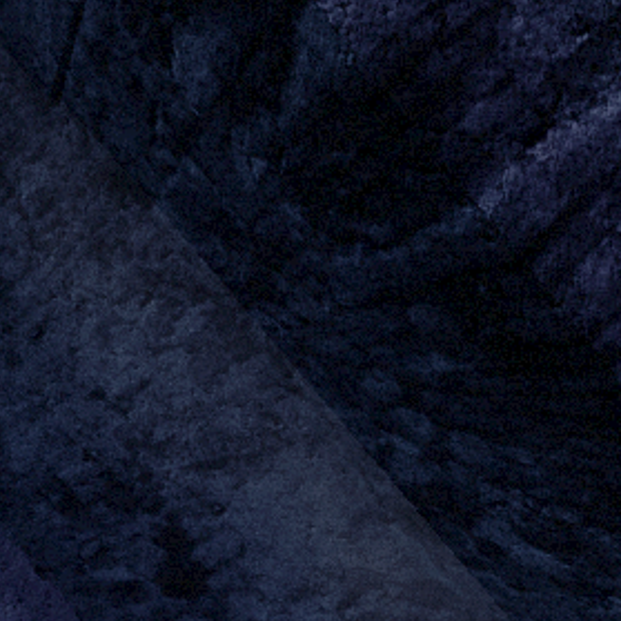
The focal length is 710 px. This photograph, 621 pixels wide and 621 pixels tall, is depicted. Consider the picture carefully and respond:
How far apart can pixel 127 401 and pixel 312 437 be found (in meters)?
0.79

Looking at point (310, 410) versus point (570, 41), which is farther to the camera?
point (310, 410)

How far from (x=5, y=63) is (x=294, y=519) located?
2.05 meters

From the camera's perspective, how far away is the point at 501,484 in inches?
77.3

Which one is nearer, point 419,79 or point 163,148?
point 419,79

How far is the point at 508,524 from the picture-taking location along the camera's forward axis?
2.08 m

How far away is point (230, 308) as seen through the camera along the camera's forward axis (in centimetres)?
249

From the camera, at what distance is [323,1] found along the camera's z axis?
4.05 ft

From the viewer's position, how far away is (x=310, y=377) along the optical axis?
2.39 meters

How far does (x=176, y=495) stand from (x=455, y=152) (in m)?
2.20

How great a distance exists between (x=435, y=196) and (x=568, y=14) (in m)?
0.41

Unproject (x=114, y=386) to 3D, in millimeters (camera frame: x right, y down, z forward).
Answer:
(-826, 318, 2861)

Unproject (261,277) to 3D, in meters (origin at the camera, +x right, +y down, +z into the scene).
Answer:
(-0.16, -0.10, 2.16)

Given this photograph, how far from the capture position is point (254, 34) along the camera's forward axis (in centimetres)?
139

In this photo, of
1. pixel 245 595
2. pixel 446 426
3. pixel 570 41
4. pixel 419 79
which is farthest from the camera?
pixel 245 595

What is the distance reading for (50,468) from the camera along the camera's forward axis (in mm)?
3182

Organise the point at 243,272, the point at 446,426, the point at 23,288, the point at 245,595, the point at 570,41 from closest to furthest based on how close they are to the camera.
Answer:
the point at 570,41 → the point at 446,426 → the point at 243,272 → the point at 23,288 → the point at 245,595

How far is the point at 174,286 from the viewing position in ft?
8.47

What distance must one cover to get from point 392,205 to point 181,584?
2.47 metres

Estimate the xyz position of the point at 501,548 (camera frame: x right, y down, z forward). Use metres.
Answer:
(0.55, 0.71, 2.20)

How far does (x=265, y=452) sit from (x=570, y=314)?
5.51ft

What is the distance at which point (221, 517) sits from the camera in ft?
9.88

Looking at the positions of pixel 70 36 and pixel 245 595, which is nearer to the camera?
pixel 70 36
